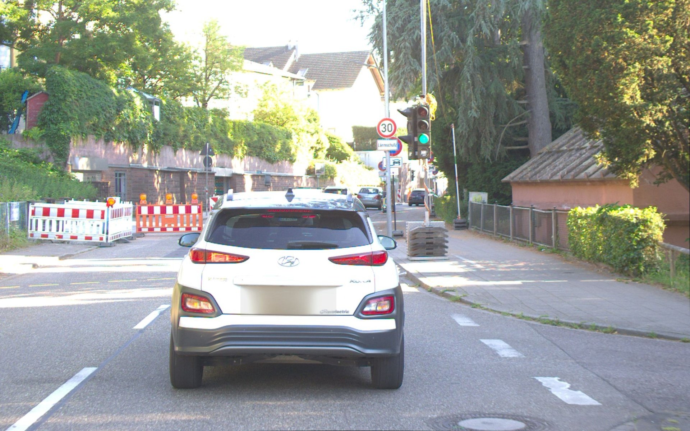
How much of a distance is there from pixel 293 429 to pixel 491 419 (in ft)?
4.57

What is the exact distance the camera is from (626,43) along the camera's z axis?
19650mm

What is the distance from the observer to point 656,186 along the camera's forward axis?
25.3 metres

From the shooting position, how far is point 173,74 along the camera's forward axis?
2858 inches

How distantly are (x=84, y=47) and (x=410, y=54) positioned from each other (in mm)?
23565

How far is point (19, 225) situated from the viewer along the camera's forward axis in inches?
1266

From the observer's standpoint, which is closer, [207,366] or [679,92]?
[207,366]

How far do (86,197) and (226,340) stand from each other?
30973 mm

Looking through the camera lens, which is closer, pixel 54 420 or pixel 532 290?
pixel 54 420

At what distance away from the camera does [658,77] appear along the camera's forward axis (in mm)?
20884

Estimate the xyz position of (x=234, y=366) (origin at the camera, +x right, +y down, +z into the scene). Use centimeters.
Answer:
(-76, 108, 862)

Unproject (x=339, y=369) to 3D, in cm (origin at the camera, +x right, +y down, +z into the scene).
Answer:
(-3, 117, 915)

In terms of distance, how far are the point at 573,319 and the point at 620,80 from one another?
5821 millimetres

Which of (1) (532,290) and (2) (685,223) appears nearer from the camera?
(1) (532,290)

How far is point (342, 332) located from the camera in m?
8.69

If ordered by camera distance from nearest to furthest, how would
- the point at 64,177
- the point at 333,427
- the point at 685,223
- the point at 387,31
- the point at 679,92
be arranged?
the point at 333,427 < the point at 679,92 < the point at 685,223 < the point at 387,31 < the point at 64,177

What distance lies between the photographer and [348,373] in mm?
9126

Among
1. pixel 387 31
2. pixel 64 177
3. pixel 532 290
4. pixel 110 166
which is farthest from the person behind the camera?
pixel 110 166

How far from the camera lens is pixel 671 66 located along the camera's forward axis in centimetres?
1971

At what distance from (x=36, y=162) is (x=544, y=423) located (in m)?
42.2

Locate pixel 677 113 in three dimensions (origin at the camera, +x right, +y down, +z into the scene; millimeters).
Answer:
(5408, -1569, 19899)

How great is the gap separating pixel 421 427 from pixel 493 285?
1124 cm

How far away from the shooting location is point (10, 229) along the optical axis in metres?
30.8
